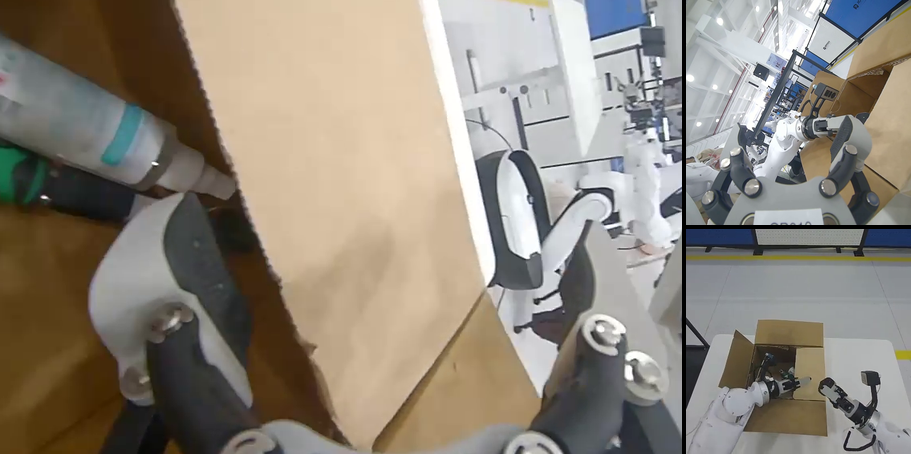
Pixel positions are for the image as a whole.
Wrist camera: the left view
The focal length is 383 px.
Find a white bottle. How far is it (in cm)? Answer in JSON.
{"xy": [47, 103], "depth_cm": 15.0}
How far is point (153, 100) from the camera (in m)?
0.221
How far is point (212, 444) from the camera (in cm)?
6.4
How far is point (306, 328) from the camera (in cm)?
11.3
